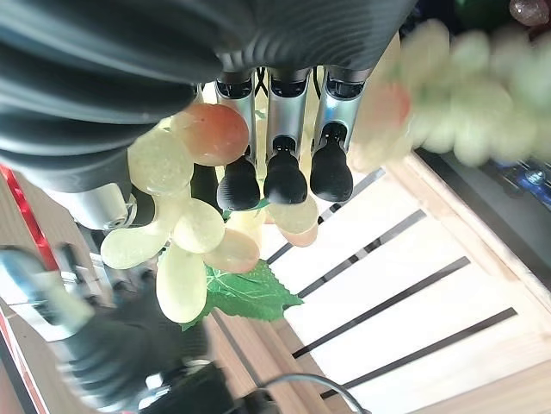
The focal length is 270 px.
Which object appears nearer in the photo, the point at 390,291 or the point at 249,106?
the point at 249,106

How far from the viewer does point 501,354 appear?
1.075 ft

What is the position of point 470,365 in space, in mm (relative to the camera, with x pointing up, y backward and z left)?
(-187, -348, -267)

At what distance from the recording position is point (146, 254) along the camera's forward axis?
0.12 m

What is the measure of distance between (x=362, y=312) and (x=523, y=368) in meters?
0.18

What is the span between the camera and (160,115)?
0.06m

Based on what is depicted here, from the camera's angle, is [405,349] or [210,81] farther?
[405,349]

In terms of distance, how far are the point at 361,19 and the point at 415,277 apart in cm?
36.7

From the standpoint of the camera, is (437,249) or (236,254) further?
(437,249)

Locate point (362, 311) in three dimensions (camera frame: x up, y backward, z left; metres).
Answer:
(-0.139, -0.410, -0.150)

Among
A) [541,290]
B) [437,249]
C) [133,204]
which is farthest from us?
[437,249]

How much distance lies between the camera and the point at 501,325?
12.77 inches

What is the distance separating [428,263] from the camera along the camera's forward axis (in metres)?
0.35

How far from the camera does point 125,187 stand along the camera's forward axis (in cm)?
8.7

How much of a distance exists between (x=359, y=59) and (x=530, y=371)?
41.6cm

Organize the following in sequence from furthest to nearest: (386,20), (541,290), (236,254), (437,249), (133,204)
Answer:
1. (437,249)
2. (541,290)
3. (236,254)
4. (133,204)
5. (386,20)

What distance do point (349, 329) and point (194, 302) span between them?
1.206 feet

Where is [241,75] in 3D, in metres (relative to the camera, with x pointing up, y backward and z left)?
(0.055, -0.104, 0.008)

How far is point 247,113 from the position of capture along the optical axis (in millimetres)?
115

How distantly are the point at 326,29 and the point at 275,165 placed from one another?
53mm

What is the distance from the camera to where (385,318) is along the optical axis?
15.50 inches

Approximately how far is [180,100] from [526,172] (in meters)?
0.31

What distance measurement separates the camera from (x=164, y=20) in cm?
4.8
